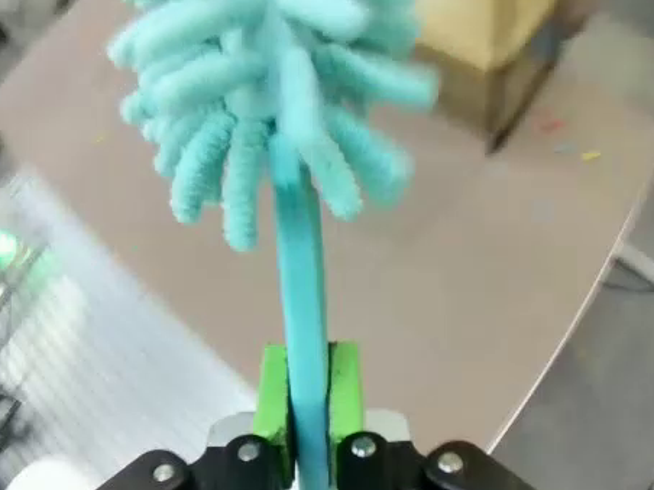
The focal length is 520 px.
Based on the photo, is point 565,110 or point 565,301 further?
point 565,110

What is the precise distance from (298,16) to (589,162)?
0.63m

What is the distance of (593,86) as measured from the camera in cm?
65.2

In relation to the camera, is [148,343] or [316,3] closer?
[316,3]

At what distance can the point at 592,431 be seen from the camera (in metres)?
1.19

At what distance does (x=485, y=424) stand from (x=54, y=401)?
0.73 metres

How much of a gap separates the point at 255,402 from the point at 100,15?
2.808 feet

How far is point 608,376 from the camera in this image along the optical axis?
4.059 feet

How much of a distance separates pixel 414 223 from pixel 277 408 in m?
0.55

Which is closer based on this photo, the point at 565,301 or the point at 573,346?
the point at 565,301

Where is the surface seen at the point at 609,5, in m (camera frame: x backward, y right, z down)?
(-1.660, 1.098, -0.908)

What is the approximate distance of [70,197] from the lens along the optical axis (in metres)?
0.80

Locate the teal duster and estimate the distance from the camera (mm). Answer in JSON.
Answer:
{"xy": [272, 35], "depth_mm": 92}

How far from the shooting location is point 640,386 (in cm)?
120.1

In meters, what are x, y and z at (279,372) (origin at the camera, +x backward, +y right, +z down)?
(-0.127, -0.011, 0.032)

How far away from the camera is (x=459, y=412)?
55.2cm

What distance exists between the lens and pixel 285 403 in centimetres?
11.7

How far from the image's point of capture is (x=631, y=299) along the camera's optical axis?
50.88 inches
